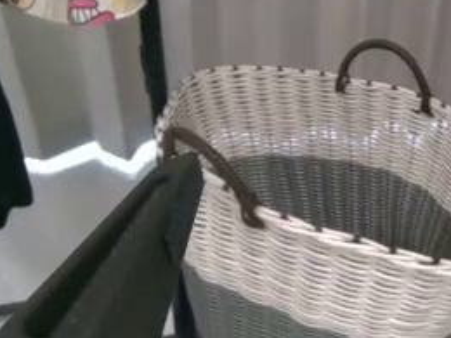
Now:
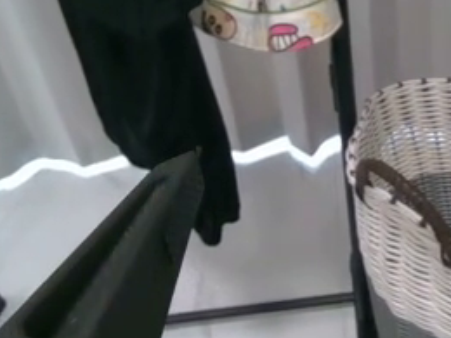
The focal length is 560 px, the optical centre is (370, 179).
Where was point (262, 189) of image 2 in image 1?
[71, 182]
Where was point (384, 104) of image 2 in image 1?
[196, 88]
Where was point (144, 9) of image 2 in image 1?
out of view
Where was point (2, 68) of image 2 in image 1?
out of view
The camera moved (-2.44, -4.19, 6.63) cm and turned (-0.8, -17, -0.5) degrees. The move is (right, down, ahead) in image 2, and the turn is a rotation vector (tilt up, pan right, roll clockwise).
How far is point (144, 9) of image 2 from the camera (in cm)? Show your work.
Same point in image 1: out of view, so can't triangulate
Estimated depth ≈ 50.4 cm
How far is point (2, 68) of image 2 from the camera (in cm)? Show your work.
Same point in image 1: out of view, so can't triangulate
Estimated depth ≈ 123.8 cm
